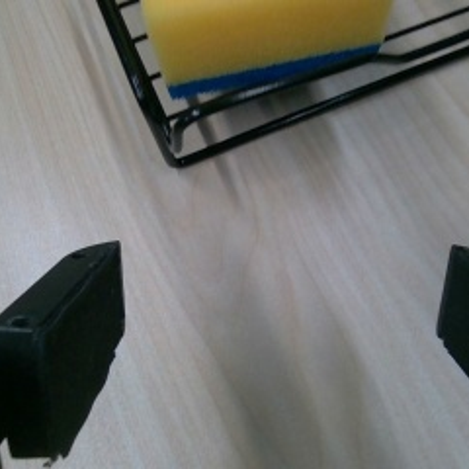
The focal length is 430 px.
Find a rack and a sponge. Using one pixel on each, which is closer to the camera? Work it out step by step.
Rack: at (301, 96), depth ≈ 17.9 cm
Sponge: at (229, 43), depth ≈ 12.0 cm
Depths: 12.0 < 17.9
Closer to the camera: sponge
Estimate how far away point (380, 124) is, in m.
0.174
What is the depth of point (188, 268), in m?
0.157
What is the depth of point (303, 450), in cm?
13.5
